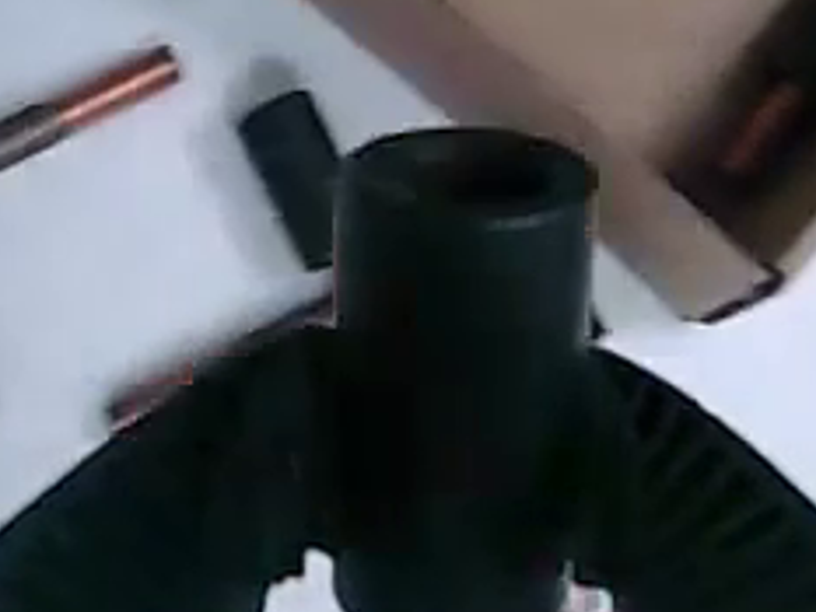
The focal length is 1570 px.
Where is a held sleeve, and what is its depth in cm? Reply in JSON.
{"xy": [464, 253], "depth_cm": 11.9}
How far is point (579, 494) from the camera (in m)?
0.131
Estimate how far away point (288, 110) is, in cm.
30.9
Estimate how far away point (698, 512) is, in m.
0.112
